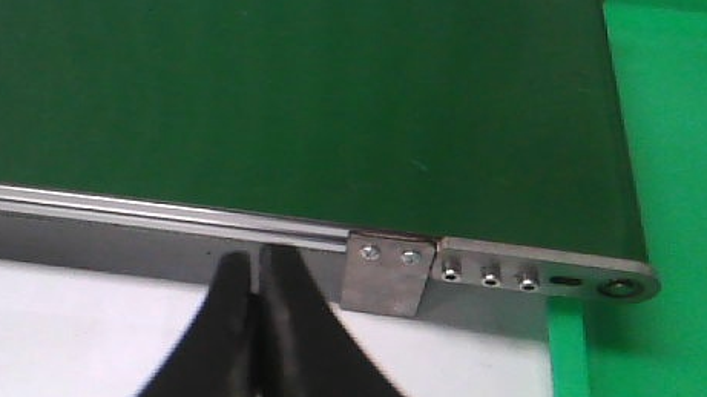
Question: Does the green tray at pixel (652, 376) lie on the left-hand or right-hand side of the gripper?
Answer: right

Question: What is the remaining forward travel for the fingers to reach the green tray at pixel (652, 376) (m)? Leave out the unit.
Answer: 0.157

Question: Is it an upward or downward move in the gripper's image to point at the green tray at pixel (652, 376)?
Answer: down

